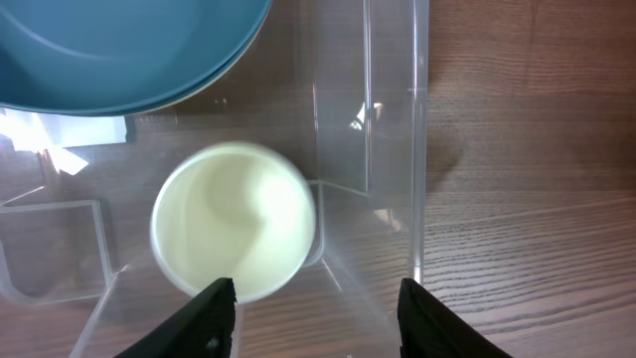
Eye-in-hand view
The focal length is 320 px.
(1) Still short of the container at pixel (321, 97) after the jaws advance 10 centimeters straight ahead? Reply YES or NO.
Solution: YES
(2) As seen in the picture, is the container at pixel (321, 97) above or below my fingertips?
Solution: above
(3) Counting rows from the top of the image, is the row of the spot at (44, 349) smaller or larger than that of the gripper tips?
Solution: larger
